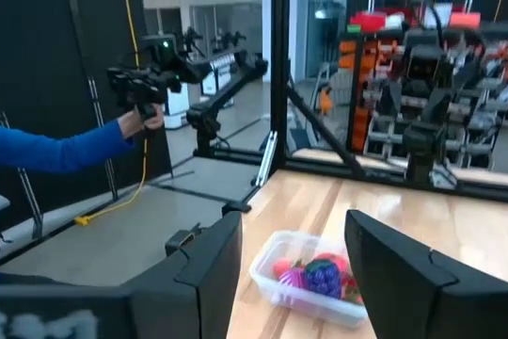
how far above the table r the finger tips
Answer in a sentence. To bring its tips level with the table, the hand must descend 28.7 centimetres.
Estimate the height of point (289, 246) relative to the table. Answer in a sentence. Point (289, 246) is 3.5 centimetres above the table.
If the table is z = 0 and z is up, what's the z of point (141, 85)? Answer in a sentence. Point (141, 85) is 24.9 centimetres above the table.
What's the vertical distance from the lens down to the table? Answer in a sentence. The camera is 35.1 centimetres above the table.
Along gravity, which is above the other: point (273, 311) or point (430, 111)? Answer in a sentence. Of point (273, 311) and point (430, 111), point (430, 111) is higher.
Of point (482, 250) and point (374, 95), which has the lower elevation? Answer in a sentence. Of point (482, 250) and point (374, 95), point (482, 250) is lower.
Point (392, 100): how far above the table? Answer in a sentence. Relative to the table, the height of point (392, 100) is 24.1 centimetres.
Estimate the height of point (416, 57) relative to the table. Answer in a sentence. Point (416, 57) is 30.6 centimetres above the table.
